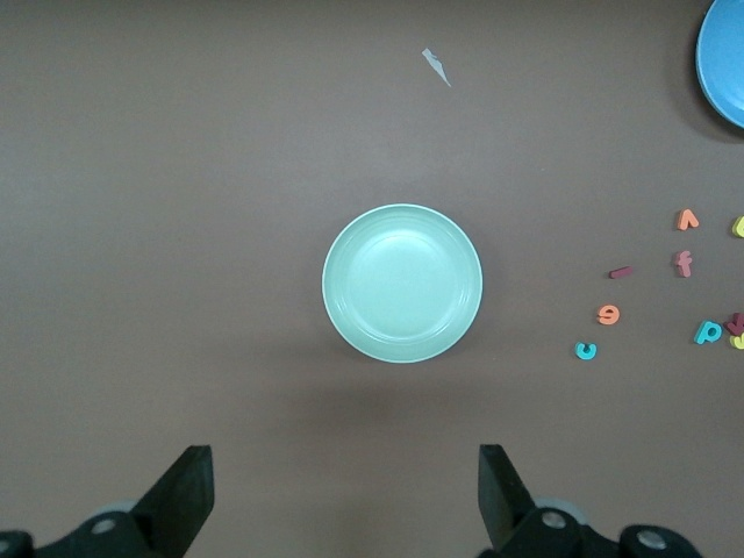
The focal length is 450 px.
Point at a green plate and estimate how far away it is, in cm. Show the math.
Location: (401, 272)
Edges: (322, 283), (481, 283)
Size in the image = 481 − 322 = 159 px
Real size ≈ 19.6 cm
Distance = focal length × real size ÷ size in the image = 450 × 19.6 ÷ 159 = 55.5 cm
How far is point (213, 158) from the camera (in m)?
0.57
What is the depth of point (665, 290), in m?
0.57
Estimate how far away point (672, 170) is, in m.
0.56
